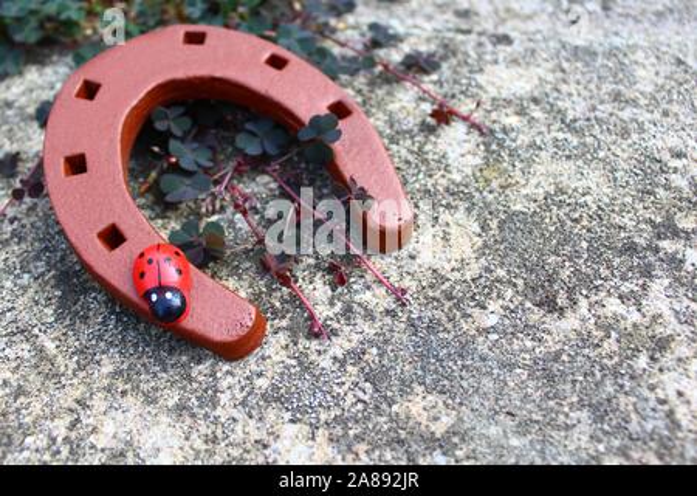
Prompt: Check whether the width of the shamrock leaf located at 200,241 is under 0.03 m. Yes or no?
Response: yes

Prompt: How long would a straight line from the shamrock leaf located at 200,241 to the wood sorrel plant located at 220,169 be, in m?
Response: 0.027 m

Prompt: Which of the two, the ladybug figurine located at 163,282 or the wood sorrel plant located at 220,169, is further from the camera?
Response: the wood sorrel plant

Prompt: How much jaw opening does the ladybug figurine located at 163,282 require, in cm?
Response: 1.1 cm

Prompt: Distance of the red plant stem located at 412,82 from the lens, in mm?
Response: 312 mm

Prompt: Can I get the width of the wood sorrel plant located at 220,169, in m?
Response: 0.042 m

